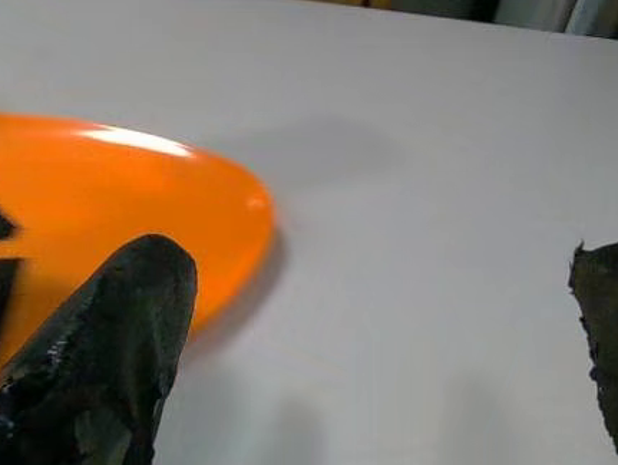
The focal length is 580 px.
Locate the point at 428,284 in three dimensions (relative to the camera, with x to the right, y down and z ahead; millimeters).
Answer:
(63, 28, 309)

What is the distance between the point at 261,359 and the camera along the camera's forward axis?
252mm

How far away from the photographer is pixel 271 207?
0.315 m

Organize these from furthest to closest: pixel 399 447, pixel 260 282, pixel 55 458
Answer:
pixel 260 282
pixel 399 447
pixel 55 458

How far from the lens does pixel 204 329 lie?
25.7 cm

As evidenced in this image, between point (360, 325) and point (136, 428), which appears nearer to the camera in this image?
point (136, 428)

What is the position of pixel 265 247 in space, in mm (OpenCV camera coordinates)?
(-21, 7, 292)

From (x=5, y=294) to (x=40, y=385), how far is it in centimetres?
21.9

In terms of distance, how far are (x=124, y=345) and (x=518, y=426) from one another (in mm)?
213

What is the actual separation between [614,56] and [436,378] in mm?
745

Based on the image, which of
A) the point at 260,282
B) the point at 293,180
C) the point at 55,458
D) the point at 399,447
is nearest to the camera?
the point at 55,458

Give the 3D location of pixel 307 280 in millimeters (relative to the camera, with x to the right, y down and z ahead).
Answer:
(-1, 24, 296)

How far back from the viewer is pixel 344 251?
0.321 meters

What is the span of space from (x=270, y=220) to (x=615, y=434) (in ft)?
0.762

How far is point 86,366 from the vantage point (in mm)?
68

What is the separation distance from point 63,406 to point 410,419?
0.196 metres

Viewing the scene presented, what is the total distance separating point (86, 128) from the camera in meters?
0.358

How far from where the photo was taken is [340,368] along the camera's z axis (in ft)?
0.838

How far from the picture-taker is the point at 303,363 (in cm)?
25.4

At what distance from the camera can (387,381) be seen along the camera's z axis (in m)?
0.253

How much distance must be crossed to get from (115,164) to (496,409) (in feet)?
0.805

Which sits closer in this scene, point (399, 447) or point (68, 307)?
point (68, 307)

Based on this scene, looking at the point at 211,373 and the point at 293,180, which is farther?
the point at 293,180
